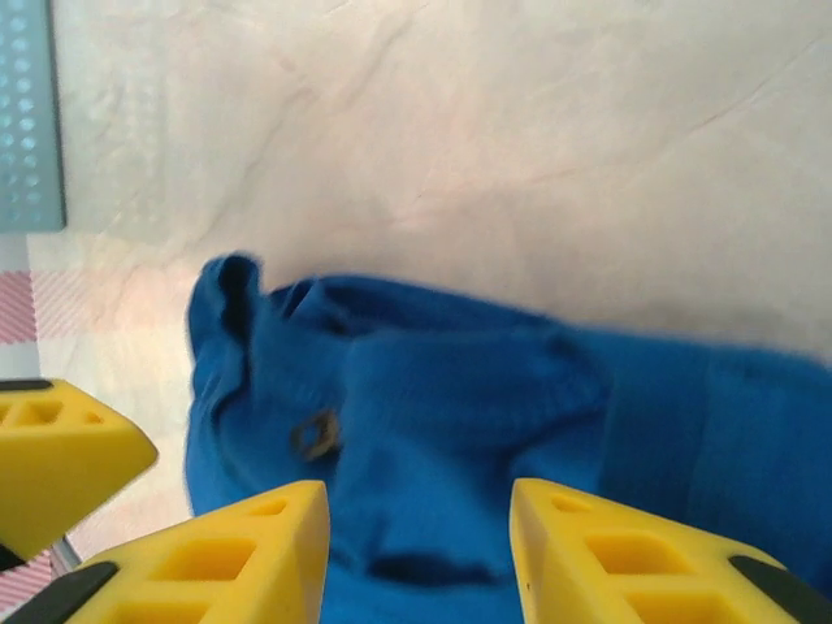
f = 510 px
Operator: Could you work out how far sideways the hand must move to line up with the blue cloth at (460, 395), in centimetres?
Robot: Right 1.1 cm
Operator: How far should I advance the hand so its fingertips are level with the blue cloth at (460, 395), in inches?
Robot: Around 1.4 in
